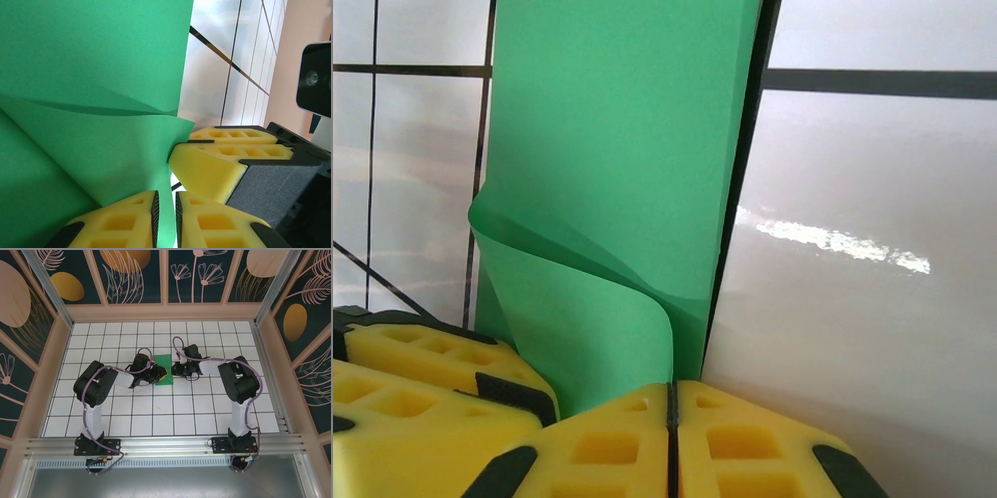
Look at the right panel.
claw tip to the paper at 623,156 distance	6.0cm
